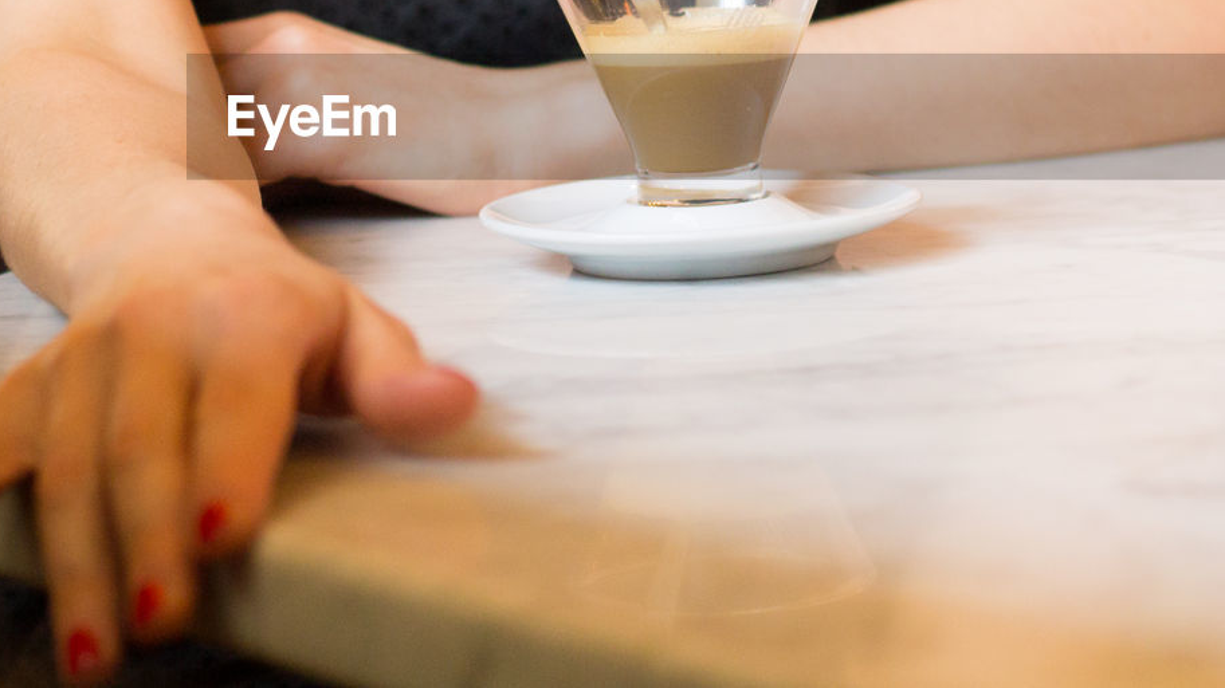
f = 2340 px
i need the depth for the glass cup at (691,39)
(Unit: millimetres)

It's roughly 675 millimetres from the lens.

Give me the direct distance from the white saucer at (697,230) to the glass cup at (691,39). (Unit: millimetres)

The distance is about 65 millimetres.

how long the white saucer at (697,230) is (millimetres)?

120 millimetres, roughly.

